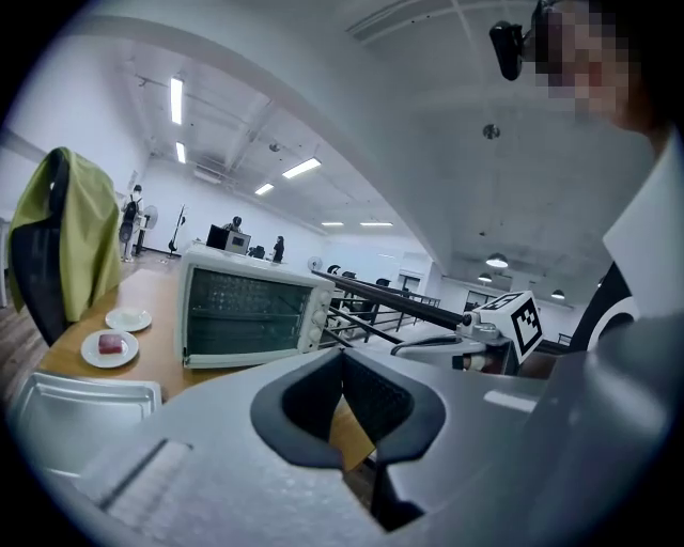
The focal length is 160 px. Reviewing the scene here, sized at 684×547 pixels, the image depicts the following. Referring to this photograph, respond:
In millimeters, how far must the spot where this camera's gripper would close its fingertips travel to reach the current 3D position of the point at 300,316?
422

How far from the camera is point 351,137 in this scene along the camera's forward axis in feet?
3.75

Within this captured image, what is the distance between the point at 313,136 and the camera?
256.2 centimetres

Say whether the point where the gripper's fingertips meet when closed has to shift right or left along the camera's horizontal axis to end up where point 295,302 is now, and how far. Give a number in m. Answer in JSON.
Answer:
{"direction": "left", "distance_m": 0.144}

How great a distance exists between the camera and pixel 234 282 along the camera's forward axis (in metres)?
0.34

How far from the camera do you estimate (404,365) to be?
74mm

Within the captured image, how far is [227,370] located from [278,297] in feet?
0.78

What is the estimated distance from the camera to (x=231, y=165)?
143.17 inches

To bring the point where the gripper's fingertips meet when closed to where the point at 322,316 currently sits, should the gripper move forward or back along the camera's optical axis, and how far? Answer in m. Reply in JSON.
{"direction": "forward", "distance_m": 0.401}

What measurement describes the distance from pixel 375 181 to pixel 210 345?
197.2 cm

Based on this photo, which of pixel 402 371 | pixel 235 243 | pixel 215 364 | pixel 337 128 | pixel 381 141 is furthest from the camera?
pixel 235 243

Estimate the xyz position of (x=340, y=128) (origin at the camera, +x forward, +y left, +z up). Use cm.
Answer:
(105.0, -0.2, 115.8)

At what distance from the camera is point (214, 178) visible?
378.6 cm

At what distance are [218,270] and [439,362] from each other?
406 mm

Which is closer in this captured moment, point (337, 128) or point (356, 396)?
point (356, 396)

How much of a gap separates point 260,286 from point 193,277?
0.16 m

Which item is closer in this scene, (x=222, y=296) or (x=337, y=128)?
(x=222, y=296)

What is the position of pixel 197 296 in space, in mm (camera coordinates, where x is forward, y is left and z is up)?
(282, 311, -53)

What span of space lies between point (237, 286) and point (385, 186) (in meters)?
1.91

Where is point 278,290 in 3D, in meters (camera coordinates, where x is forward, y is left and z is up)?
(0.429, 0.171, -0.050)

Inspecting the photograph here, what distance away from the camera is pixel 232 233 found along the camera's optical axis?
2510mm

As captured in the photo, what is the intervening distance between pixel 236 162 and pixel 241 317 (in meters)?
5.21

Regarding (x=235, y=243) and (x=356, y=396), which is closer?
(x=356, y=396)

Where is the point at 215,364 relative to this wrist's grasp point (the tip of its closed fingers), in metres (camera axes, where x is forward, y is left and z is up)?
(0.190, 0.309, -0.171)

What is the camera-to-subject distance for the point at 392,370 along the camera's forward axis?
72 millimetres

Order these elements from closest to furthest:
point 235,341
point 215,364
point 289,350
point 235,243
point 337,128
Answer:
point 215,364
point 235,341
point 289,350
point 337,128
point 235,243

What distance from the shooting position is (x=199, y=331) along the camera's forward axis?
0.966 ft
